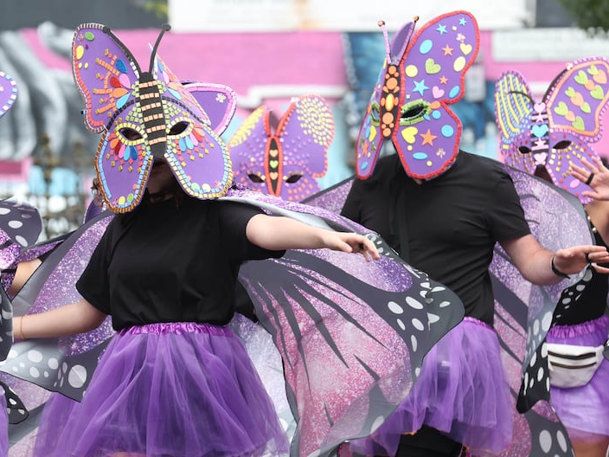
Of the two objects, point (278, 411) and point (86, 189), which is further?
point (86, 189)

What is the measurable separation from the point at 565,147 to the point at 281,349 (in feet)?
10.8

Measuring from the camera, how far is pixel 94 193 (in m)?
10.8

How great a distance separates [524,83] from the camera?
13405 millimetres

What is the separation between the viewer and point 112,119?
9095 mm

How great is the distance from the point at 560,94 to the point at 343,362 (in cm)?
373

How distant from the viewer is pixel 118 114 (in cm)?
902

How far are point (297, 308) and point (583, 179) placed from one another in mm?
1464

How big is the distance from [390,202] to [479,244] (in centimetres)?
63

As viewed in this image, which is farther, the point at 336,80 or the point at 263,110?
the point at 336,80

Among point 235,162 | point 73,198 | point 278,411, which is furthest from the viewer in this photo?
point 73,198

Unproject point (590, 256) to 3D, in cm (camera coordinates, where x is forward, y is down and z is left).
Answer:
(938, 11, -110)

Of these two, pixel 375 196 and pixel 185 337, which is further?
pixel 375 196

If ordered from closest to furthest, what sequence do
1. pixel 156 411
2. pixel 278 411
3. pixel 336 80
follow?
pixel 156 411, pixel 278 411, pixel 336 80

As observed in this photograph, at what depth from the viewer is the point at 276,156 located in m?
14.9

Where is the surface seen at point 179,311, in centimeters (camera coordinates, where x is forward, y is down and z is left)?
(879, 30, 45)

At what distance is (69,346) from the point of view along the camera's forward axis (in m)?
10.3

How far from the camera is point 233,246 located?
8.73 meters

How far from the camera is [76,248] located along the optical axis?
34.7 feet

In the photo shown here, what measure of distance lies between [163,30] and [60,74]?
34542 millimetres

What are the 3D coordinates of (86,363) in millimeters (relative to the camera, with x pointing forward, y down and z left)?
(10313, 571, 923)

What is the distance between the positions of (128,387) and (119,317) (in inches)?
15.6

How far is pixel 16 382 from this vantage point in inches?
442
